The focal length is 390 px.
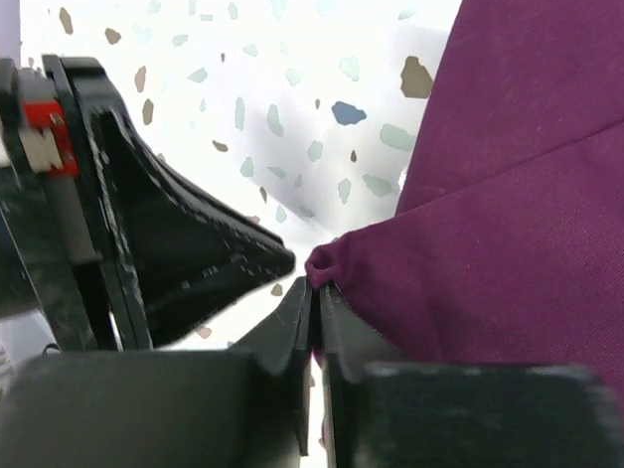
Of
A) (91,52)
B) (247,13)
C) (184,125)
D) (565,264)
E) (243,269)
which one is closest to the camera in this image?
(565,264)

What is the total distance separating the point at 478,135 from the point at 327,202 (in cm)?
9.6

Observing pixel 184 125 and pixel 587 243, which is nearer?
pixel 587 243

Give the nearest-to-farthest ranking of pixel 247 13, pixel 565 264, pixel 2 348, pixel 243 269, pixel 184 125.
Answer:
1. pixel 565 264
2. pixel 243 269
3. pixel 247 13
4. pixel 184 125
5. pixel 2 348

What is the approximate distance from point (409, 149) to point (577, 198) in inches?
3.05

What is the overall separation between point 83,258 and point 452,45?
0.148 meters

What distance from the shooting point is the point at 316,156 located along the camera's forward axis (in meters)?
0.218

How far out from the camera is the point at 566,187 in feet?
0.432

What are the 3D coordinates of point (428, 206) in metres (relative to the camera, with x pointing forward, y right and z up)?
(0.150, 0.045, 0.011)

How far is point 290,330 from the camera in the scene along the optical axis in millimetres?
92

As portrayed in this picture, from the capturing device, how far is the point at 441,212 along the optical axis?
0.148m

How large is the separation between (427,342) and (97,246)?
0.400ft

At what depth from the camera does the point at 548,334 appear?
13.6 centimetres

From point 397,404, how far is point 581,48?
14.8 cm

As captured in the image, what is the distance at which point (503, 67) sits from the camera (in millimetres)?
139

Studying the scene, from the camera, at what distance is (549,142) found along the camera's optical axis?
0.135 meters

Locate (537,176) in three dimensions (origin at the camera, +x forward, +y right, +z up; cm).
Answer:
(13.6, 8.0, 2.0)

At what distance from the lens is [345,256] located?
0.496 ft

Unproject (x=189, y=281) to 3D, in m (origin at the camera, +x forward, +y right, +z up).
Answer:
(0.160, -0.050, -0.019)

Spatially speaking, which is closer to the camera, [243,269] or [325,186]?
[243,269]

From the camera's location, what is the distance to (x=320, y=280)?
13.4 cm

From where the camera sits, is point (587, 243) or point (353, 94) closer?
point (587, 243)

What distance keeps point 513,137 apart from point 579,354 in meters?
0.080
